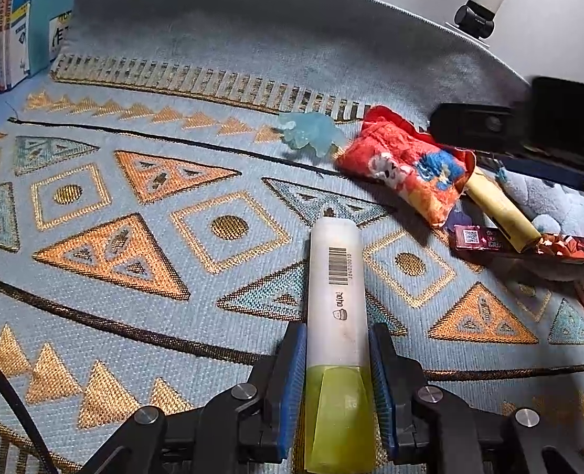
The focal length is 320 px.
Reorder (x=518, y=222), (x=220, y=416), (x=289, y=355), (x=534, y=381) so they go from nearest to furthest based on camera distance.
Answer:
(x=220, y=416) < (x=289, y=355) < (x=534, y=381) < (x=518, y=222)

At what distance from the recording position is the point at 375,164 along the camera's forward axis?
193mm

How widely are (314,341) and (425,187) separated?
0.375 ft

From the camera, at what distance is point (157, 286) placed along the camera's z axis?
13.0cm

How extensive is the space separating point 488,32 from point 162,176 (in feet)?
0.930

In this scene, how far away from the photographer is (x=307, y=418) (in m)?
0.096

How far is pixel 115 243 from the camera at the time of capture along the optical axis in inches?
5.45

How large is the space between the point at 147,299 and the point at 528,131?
0.476 ft

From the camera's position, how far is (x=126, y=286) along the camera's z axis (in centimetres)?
12.6

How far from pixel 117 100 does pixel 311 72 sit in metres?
0.160

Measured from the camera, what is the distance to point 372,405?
0.311 feet

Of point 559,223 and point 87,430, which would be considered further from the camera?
point 559,223

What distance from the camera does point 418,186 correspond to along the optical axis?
0.581 ft

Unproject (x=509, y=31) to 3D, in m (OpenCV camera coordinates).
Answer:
(0.232, -0.238, 0.246)

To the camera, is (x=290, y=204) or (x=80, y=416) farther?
(x=290, y=204)

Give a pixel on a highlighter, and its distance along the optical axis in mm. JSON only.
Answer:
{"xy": [336, 319], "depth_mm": 120}

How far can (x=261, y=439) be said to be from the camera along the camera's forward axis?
0.065 meters

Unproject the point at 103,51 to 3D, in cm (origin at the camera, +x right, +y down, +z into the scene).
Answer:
(-17.6, -16.5, 21.8)
